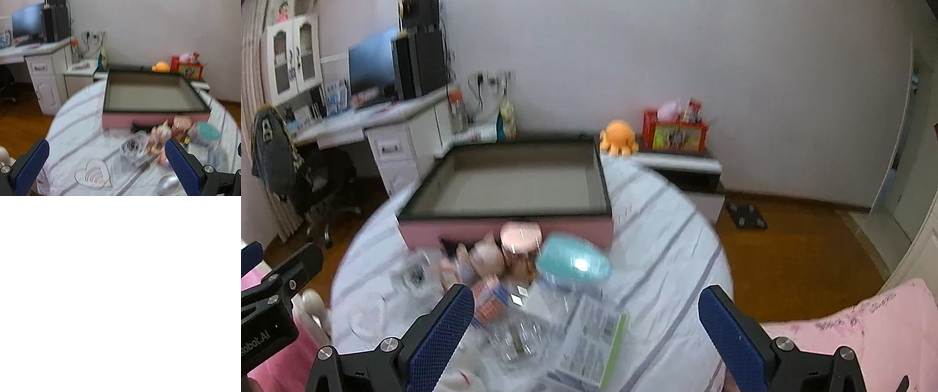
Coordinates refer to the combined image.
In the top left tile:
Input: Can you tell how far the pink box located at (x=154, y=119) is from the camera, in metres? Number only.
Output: 0.311
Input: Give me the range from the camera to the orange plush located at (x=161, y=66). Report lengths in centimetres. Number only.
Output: 125.1
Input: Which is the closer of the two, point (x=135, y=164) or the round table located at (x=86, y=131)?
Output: point (x=135, y=164)
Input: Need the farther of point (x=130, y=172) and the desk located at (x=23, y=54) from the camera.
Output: desk located at (x=23, y=54)
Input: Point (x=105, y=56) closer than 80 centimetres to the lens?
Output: No
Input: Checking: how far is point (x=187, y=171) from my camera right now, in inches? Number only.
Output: 2.9
